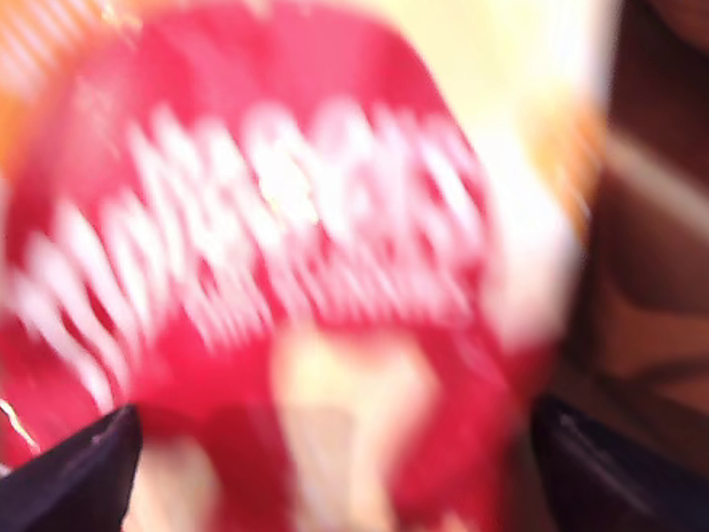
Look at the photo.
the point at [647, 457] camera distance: 0.107 meters.
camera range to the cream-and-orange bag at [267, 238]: 0.119 meters.
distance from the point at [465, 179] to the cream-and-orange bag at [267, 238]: 0.033 meters.
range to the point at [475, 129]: 0.112 meters.
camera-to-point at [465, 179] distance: 0.113 meters.
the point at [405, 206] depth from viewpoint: 0.115 meters.
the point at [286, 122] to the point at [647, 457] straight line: 0.072 meters.
